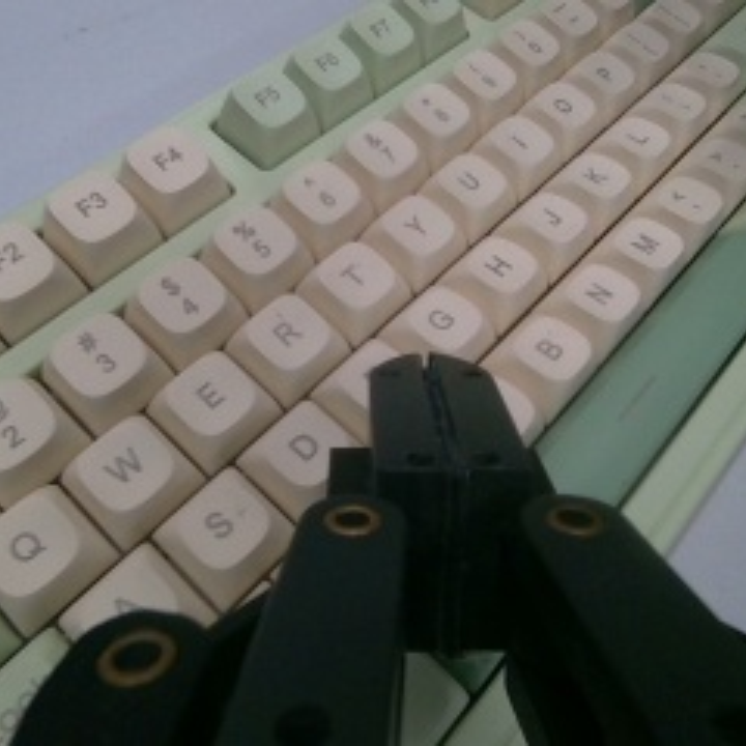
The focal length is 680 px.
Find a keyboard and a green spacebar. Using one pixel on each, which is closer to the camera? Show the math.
Keyboard: at (561, 191), depth ≈ 15.6 cm
Green spacebar: at (604, 442), depth ≈ 12.3 cm
Depths: 12.3 < 15.6
Answer: green spacebar
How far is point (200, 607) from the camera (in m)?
0.10
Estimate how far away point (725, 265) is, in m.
0.15
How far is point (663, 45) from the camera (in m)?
0.18
